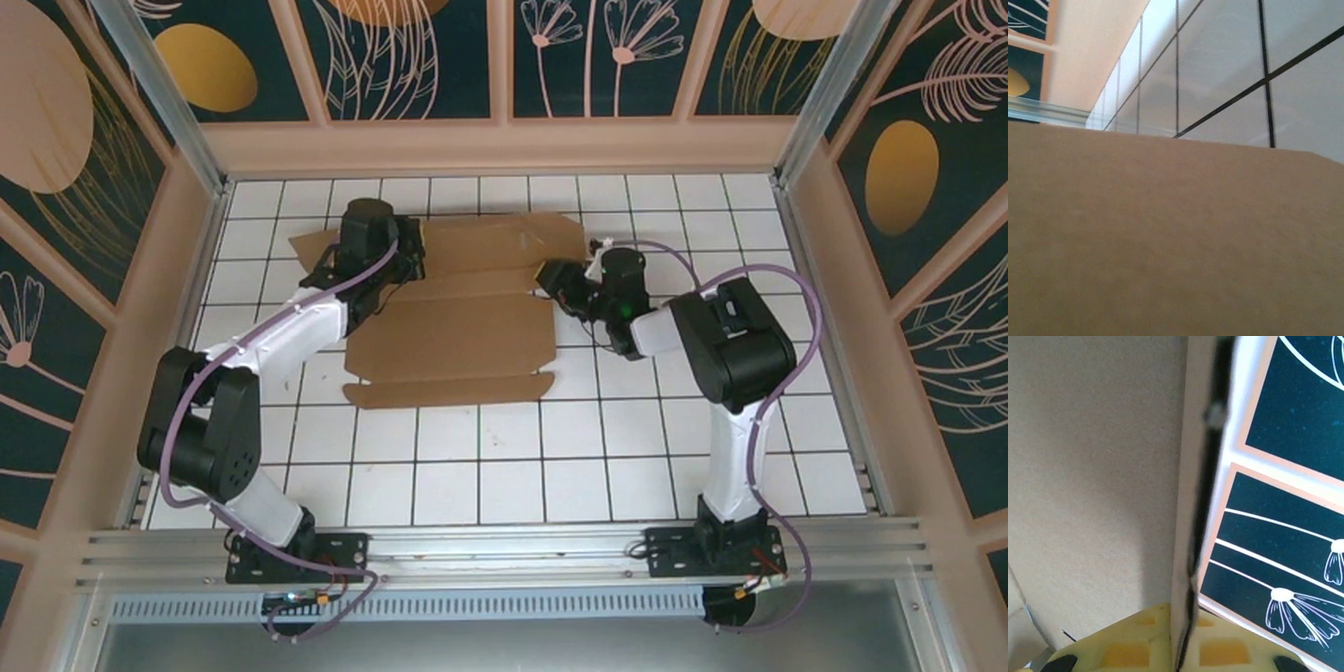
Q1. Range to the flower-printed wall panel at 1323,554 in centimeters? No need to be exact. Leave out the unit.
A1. 44

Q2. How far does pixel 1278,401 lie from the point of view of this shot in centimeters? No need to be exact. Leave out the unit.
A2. 36

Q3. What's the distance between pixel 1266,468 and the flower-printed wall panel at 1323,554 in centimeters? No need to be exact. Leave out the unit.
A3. 15

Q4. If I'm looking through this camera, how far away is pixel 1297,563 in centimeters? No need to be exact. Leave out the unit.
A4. 47

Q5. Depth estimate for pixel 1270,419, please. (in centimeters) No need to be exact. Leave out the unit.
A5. 37

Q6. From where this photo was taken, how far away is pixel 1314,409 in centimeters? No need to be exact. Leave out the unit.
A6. 34

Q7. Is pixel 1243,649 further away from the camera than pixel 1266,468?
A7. No

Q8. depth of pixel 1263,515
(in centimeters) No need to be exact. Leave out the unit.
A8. 45

